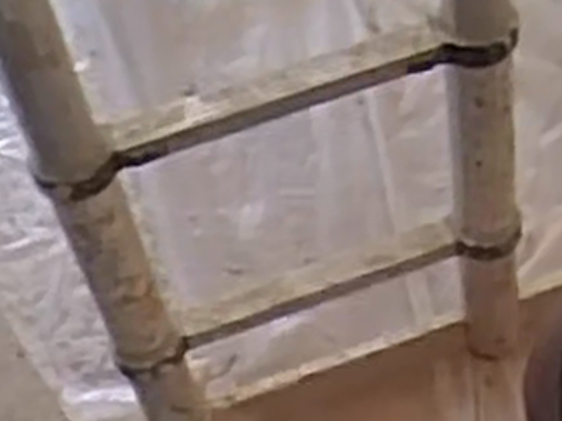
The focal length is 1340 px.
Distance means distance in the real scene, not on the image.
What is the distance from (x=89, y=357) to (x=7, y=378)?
101 mm

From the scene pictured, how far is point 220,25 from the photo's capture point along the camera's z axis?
1757mm

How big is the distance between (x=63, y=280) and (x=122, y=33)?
32.7 centimetres

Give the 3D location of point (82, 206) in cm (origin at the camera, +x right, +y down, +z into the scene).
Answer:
(-17.7, -0.4, 119.7)

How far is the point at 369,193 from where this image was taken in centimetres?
170.7

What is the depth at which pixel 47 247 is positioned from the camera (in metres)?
1.713

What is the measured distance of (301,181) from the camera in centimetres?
172.9

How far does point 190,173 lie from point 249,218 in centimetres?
9.5

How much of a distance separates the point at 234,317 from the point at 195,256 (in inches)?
12.33

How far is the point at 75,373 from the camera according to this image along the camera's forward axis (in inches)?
64.64

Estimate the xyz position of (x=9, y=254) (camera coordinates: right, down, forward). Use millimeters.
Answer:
(-348, 57, 1724)

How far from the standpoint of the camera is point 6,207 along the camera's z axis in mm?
1742

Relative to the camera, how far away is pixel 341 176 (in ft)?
5.681

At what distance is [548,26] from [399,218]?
32.9 cm

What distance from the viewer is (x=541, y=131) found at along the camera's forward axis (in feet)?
5.680

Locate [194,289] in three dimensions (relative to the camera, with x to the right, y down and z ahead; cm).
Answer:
(-11.3, 10.3, 173.7)

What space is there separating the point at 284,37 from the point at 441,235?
482 mm

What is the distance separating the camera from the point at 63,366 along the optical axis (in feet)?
5.391
